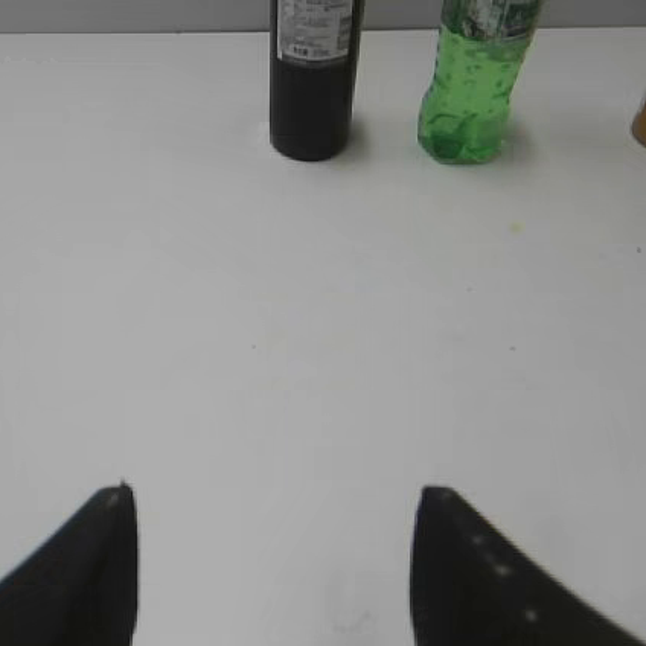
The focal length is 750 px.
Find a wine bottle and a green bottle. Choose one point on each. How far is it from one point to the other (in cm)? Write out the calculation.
Wine bottle: at (313, 31), depth ≈ 46.2 cm
Green bottle: at (486, 34), depth ≈ 46.2 cm
Difference in the image plane ≈ 10.6 cm
Depth difference = 46.2 − 46.2 = 0.0 cm
Distance = √(difference in the image plane² + depth difference²) = √(10.6² + 0.0²) = 10.6 cm
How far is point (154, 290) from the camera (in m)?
0.452
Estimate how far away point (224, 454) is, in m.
0.377
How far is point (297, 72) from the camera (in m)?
0.487
